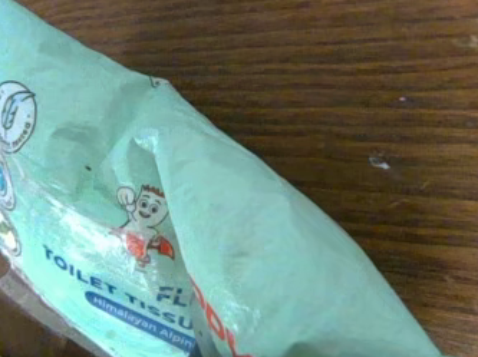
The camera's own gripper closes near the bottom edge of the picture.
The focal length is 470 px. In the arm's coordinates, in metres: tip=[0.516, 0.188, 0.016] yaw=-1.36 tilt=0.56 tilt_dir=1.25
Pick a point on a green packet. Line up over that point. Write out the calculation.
Green packet: at (224, 234)
Spot straight below the gripper: (304, 313)
Error right in the image ≈ 0.002 m
Error up in the image ≈ 0.029 m
Image right, in the arm's axes = (cos(yaw), sin(yaw)) = (cos(-1.36), sin(-1.36)) = (0.209, -0.978)
Image up, in the arm's axes = (-sin(yaw), cos(yaw)) = (0.978, 0.209)
Move = error right × image right + error up × image up = 0.002 × (0.209, -0.978) + 0.029 × (0.978, 0.209) = (0.029, 0.004) m
Target = tip + move = (0.516, 0.188) + (0.029, 0.004) = (0.545, 0.192) m
Length of the move = √(0.029² + 0.004²) = 0.029 m
Already lined up (within 0.02 m)? 0.029 ≥ 0.02, so no
